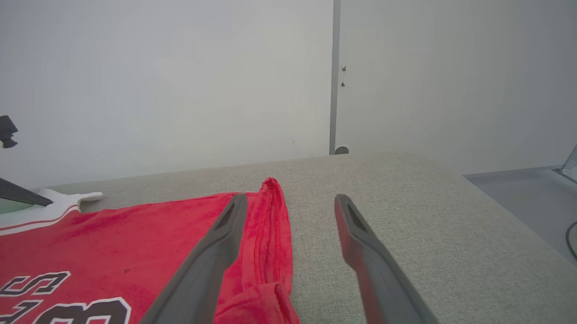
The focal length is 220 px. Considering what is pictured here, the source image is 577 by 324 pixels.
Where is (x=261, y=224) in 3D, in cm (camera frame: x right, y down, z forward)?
(-3.0, 7.2, 24.7)

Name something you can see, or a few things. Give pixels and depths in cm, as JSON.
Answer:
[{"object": "pale wall", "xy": [158, 81], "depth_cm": 49.6}, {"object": "stitched red hem", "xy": [270, 212], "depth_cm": 26.9}]

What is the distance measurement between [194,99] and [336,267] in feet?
1.584

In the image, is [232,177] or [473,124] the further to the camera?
[473,124]

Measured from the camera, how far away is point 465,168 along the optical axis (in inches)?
30.57

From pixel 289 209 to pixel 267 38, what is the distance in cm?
38.6

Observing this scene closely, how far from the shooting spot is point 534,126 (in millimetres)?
727

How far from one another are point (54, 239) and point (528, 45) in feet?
3.698

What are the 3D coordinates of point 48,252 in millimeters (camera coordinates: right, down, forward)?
(-281, 109, 242)

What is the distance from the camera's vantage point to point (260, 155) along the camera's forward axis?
0.612m

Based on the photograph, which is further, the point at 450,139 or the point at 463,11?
the point at 450,139

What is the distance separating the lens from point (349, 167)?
377 millimetres

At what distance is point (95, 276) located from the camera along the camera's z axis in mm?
213

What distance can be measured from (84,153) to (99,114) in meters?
0.127

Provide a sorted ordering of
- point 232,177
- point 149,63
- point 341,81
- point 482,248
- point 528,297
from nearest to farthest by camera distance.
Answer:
point 528,297 < point 482,248 < point 232,177 < point 149,63 < point 341,81

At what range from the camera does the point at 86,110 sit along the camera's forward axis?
0.507 meters

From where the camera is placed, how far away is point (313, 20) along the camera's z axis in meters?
0.473

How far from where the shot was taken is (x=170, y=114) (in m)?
0.535
